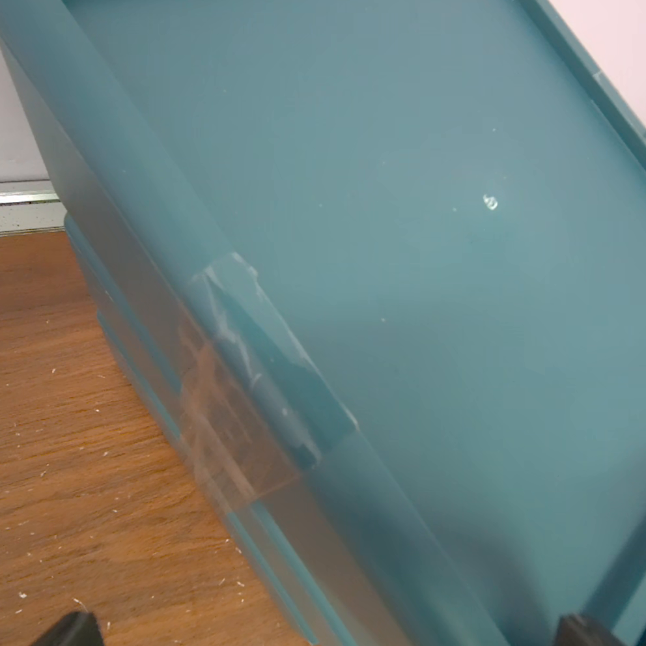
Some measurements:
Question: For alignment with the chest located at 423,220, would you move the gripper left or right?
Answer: Right.

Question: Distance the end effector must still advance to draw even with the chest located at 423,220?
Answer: 68 mm or so.

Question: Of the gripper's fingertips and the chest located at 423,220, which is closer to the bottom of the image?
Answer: The gripper's fingertips are nearer the bottom of the image than the chest located at 423,220.

